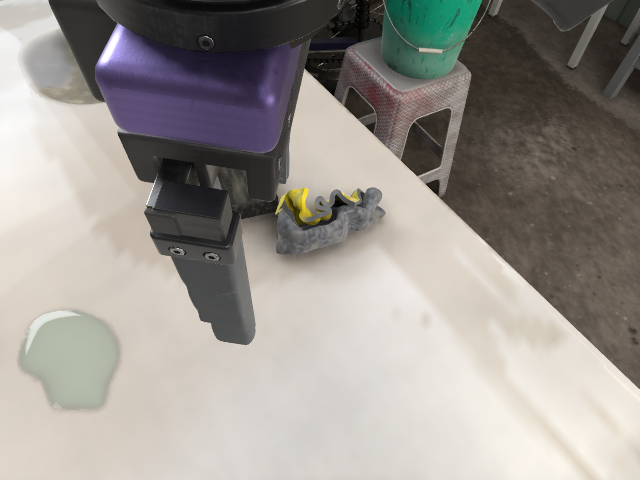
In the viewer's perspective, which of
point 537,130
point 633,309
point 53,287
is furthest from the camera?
point 537,130

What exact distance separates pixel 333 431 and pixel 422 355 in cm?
9.5

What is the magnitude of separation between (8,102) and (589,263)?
158.1cm

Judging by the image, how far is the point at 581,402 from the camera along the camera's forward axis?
1.234 feet

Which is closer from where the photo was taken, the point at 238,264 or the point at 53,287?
the point at 238,264

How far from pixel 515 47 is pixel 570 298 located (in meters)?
1.37

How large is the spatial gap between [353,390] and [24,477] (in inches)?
9.01

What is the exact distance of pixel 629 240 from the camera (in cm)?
161.0

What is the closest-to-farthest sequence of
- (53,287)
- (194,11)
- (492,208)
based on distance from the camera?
1. (194,11)
2. (53,287)
3. (492,208)

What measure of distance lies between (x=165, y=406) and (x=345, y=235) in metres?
0.21

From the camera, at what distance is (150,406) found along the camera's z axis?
0.35 m

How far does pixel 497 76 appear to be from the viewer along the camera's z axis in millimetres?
2129

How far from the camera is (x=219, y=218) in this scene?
0.387ft

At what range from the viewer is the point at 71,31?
12.2cm

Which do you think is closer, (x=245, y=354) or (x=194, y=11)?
(x=194, y=11)

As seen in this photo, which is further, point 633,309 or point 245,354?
point 633,309

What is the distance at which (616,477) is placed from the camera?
346mm

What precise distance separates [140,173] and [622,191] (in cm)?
198.6

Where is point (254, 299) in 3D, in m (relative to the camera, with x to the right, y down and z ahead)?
(-0.055, 0.050, 0.410)

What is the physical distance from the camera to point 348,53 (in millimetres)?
1338

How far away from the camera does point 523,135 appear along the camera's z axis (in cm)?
189.8

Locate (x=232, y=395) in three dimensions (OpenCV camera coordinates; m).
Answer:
(-0.065, 0.115, 0.360)

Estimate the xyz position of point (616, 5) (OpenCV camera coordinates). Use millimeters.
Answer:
(1502, -1188, 2456)
